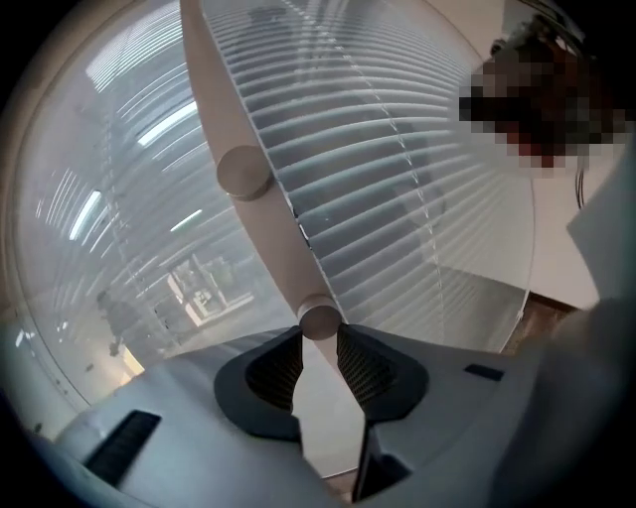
What distance separates the spot at <308, 253> from the spot at <252, 207>? [cm] Roughly is fine. Just the number. -> 4
What distance separates the spot at <271, 209> from the spot at <225, 133>? [cm] Roughly is fine. Just the number. -> 5
What distance separates the spot at <300, 269> from the spot at <395, 178>? [cm] Roughly is fine. Just the number. -> 15
Which is farther out, the spot at <308, 253> or the spot at <395, 178>? -> spot at <395, 178>
